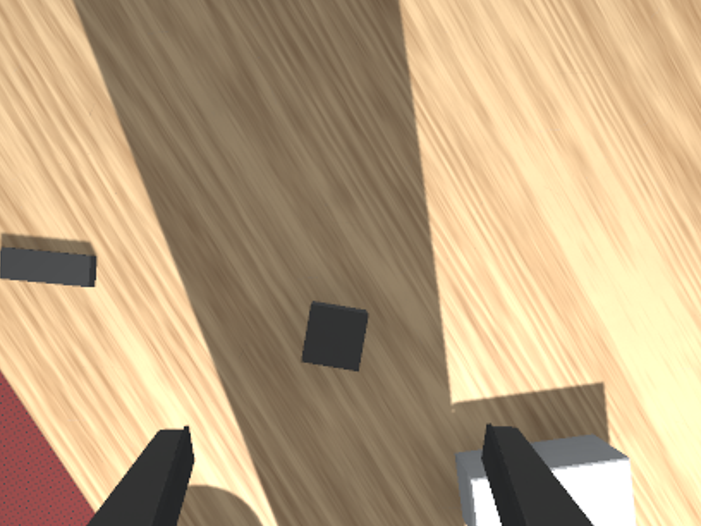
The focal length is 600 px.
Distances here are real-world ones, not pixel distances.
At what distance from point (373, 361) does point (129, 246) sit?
0.19 meters

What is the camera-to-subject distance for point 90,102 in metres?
0.42

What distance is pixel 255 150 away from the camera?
1.387ft

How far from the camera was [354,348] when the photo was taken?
0.39 m

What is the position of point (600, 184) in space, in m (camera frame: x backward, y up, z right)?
(-0.430, 0.054, 0.176)

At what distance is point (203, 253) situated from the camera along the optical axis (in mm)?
421

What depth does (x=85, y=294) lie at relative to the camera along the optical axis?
1.373 feet

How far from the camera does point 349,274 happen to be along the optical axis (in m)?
0.42

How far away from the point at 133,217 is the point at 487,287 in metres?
0.26

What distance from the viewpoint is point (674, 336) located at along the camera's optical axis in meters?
0.43

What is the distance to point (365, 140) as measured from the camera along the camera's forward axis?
16.73 inches

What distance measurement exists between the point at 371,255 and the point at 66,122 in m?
0.23

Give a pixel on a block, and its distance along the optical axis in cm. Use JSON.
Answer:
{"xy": [335, 336], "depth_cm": 38.5}

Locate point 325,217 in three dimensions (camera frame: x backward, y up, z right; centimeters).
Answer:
(-42.4, 3.1, -1.8)
